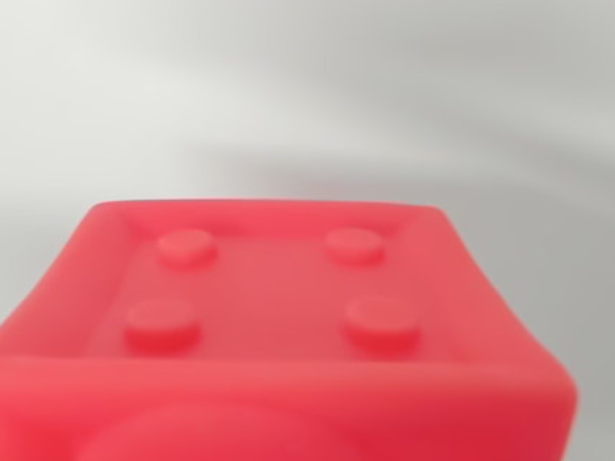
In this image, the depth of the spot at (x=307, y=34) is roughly 16.2 centimetres.
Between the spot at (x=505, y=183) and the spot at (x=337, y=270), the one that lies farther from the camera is the spot at (x=505, y=183).
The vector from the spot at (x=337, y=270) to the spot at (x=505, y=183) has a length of 9.5 centimetres.
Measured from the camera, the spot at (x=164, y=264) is 9.0 centimetres away.
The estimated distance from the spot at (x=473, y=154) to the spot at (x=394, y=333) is 10.7 centimetres.
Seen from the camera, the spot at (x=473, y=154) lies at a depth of 17.2 centimetres.
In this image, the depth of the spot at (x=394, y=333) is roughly 7.3 centimetres.
